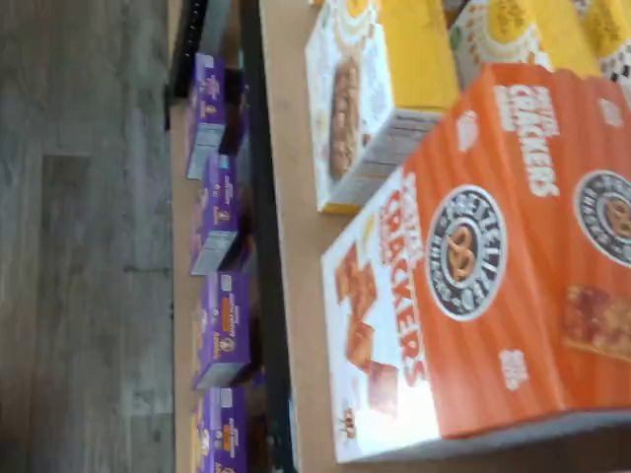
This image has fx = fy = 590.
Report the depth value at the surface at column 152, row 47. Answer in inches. About 52.5 in
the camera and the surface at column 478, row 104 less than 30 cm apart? Yes
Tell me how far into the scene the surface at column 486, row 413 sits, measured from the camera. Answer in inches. About 8.9 in
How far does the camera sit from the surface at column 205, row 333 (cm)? About 86.4 cm
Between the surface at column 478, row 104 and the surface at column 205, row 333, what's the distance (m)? About 0.686 m
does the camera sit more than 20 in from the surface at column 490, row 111 No
